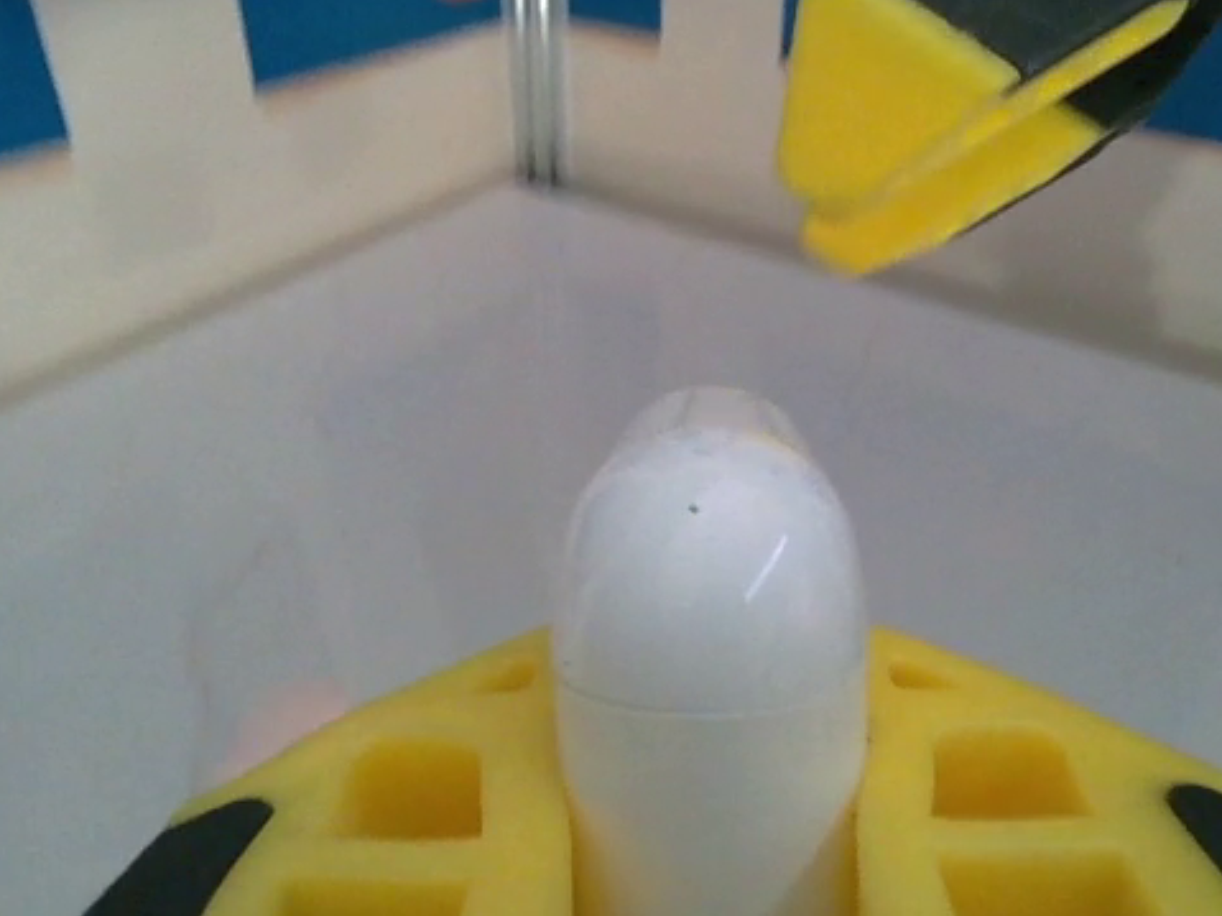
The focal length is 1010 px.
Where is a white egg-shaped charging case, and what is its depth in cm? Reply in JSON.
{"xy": [707, 634], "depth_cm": 5.9}
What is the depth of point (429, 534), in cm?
48.1
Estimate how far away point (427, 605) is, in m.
0.441
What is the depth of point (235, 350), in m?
0.620
